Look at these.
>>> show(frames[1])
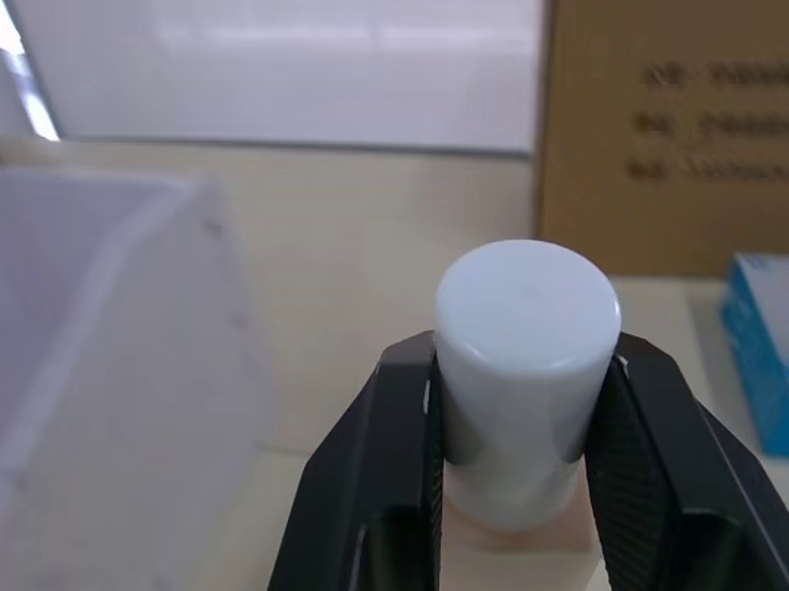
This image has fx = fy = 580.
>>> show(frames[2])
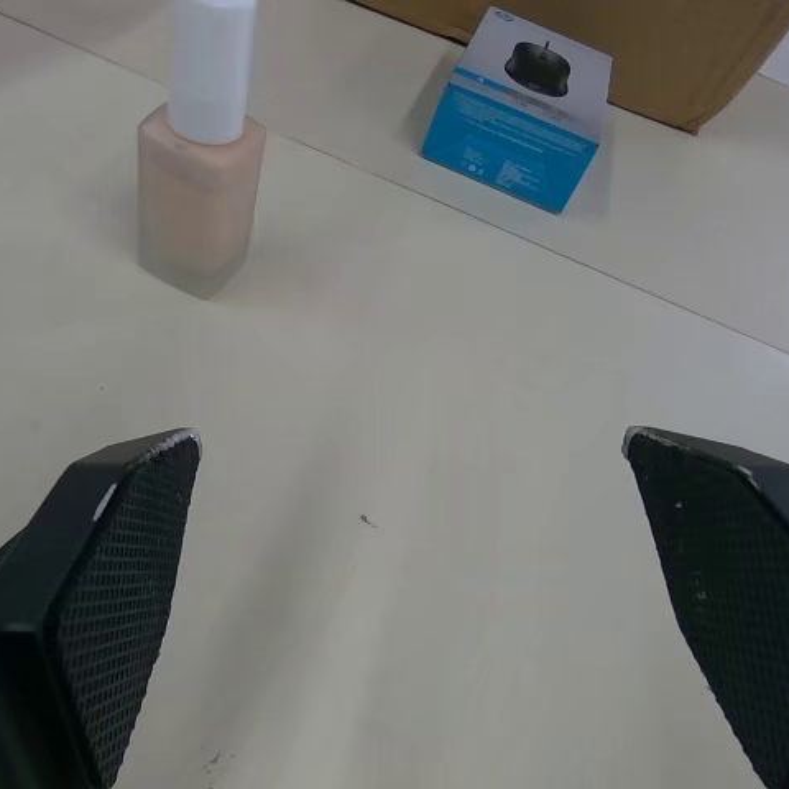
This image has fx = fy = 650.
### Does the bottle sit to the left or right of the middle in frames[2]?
Left

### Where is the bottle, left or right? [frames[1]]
Right

